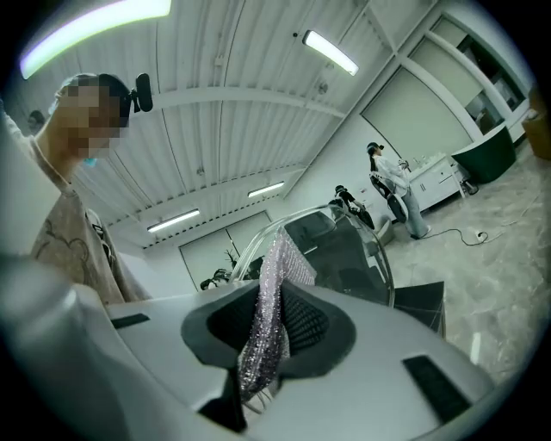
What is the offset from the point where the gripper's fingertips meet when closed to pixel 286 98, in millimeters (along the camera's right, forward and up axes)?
(187, 1396, 1801)

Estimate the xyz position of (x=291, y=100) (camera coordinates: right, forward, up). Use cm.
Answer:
(26.4, 155.9, 177.9)

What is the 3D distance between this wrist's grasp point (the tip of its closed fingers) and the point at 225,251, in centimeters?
471.0

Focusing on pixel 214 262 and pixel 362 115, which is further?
pixel 214 262

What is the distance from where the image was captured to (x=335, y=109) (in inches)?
86.75

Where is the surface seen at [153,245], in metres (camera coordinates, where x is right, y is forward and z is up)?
(-3.994, 3.366, -0.897)

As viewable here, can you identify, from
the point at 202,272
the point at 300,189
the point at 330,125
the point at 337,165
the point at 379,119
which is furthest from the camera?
the point at 300,189

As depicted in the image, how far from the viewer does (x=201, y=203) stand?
3.139m

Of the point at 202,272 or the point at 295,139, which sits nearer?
the point at 295,139

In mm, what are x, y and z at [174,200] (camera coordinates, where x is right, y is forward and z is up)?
(-2089, 2331, 374)

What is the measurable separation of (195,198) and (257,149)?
169.6 cm

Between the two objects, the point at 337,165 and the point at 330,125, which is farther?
the point at 337,165

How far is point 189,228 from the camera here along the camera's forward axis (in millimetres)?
3943

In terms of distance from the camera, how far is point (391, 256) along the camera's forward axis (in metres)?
1.534

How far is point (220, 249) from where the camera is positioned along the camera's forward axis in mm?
4324

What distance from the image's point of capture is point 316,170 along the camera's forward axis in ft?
12.807

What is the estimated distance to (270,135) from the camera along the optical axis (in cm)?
233.4

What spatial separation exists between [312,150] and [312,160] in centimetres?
32.9

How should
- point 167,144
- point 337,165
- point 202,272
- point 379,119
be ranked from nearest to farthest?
point 167,144, point 379,119, point 337,165, point 202,272

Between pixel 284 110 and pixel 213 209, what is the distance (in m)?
3.219

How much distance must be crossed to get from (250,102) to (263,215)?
404.2 cm

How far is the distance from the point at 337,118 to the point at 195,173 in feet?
11.405

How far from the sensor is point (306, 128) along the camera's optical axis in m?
2.613

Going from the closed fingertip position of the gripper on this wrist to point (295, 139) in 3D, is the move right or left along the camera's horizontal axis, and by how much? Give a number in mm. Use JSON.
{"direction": "right", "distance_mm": 530}

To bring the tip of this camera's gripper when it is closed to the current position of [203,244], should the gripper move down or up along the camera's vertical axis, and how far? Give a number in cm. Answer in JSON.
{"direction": "down", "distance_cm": 85.2}

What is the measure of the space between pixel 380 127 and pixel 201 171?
3925 millimetres

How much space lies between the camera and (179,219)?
248.1cm
